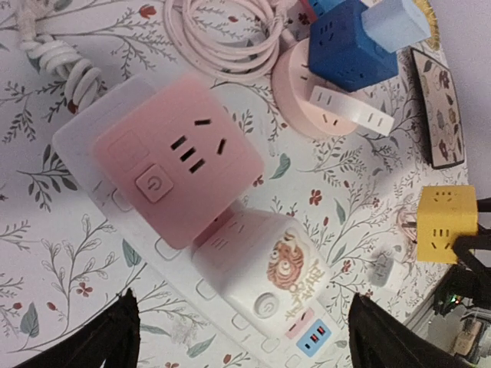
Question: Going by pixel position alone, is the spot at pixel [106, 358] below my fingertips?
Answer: Yes.

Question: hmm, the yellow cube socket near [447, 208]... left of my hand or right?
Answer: The yellow cube socket near [447, 208] is positioned to the gripper's right.

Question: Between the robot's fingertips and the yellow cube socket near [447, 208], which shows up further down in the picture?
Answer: In the picture, the robot's fingertips appear further down.

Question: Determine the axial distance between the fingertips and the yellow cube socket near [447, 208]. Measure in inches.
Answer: In the pointing direction, the distance still to close between the jaws and the yellow cube socket near [447, 208] is 3.6 inches.

